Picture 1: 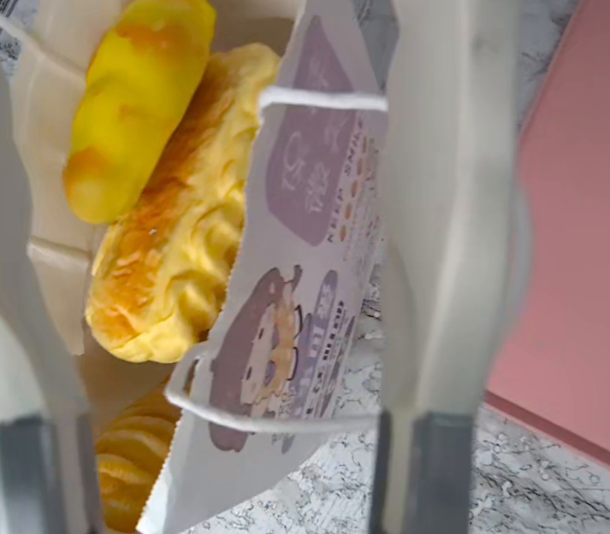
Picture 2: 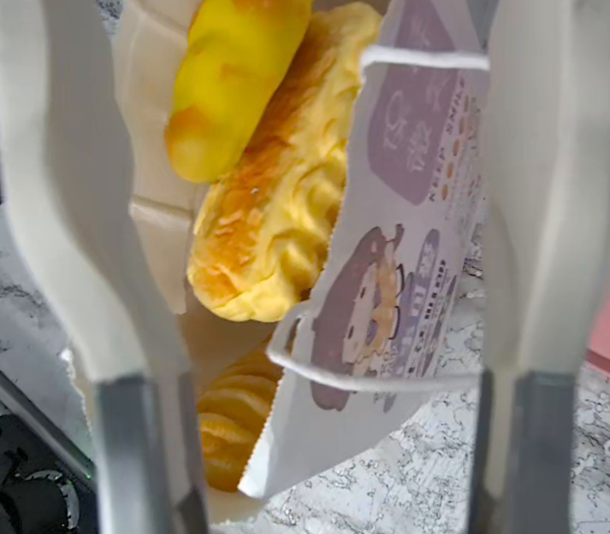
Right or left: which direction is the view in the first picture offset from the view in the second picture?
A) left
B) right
B)
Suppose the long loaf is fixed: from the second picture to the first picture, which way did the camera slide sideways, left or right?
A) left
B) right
B)
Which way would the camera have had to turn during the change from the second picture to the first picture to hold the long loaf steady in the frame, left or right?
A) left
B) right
A)
